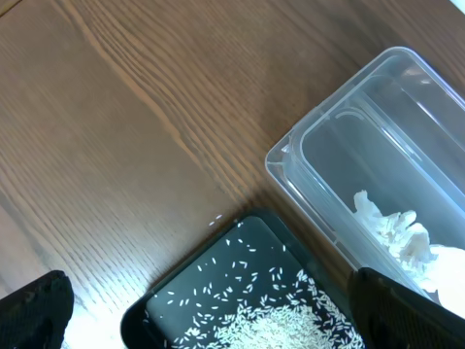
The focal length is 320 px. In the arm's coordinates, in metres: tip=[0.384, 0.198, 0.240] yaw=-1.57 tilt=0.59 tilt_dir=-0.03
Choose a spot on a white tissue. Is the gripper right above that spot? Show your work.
White tissue: at (442, 269)
Spot straight below the gripper: (202, 235)
Error right in the picture ≈ 0.230 m
Error up in the picture ≈ -0.027 m
Picture right, in the arm's axes = (cos(yaw), sin(yaw)) = (cos(-1.57), sin(-1.57)) = (0.001, -1.000)
Picture up, in the arm's axes = (-sin(yaw), cos(yaw)) = (1.000, 0.001)
Move = error right × picture right + error up × picture up = 0.230 × (0.001, -1.000) + (-0.027) × (1.000, 0.001) = (-0.027, -0.230) m
Goal = tip + move = (0.384, 0.198) + (-0.027, -0.230) = (0.357, -0.032) m
Length of the move = √((-0.027)² + (-0.230)²) = 0.232 m
Lined up (within 0.02 m)? 0.232 ≥ 0.02, so no
